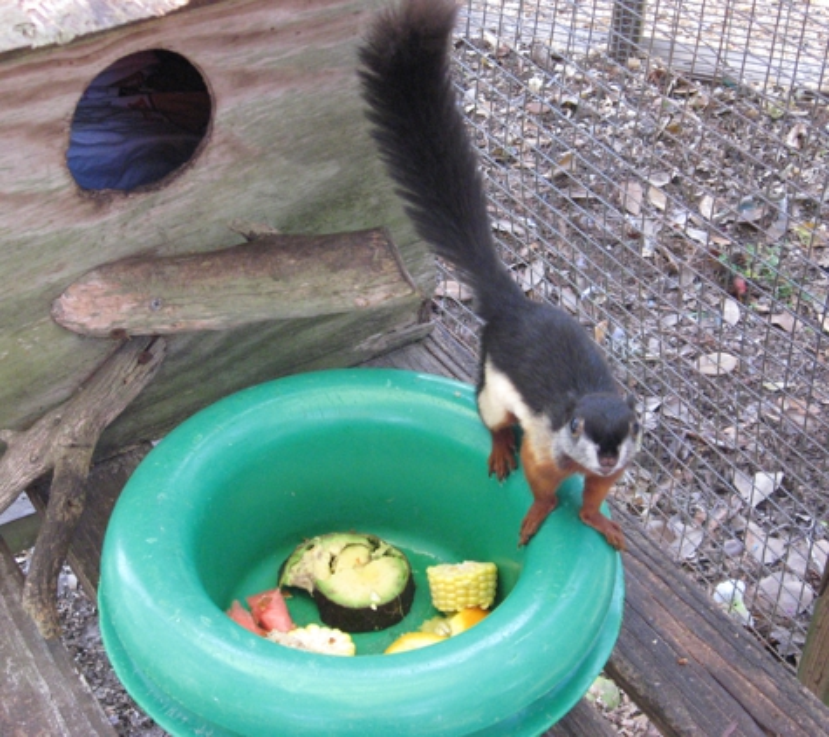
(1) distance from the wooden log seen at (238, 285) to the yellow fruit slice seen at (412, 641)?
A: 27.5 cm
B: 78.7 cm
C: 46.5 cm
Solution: A
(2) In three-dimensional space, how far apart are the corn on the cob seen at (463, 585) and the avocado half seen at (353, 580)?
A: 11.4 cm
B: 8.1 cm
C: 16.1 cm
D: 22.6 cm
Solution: B
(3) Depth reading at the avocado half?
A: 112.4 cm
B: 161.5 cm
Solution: A
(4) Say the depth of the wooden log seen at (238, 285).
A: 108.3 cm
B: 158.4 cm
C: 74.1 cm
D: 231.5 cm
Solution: A
